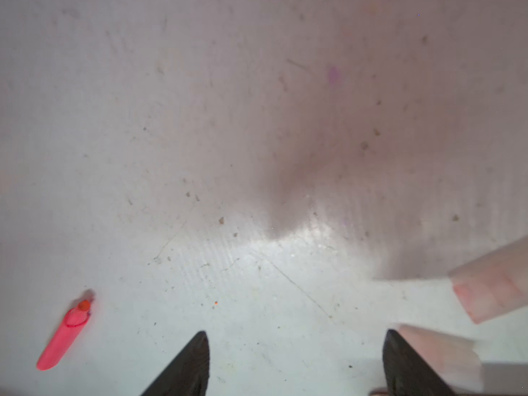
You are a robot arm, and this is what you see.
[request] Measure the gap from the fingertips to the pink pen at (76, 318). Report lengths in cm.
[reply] Approx. 17.4 centimeters
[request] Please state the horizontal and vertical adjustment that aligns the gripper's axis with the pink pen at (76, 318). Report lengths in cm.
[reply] 15.3 centimeters left / 5.8 centimeters down
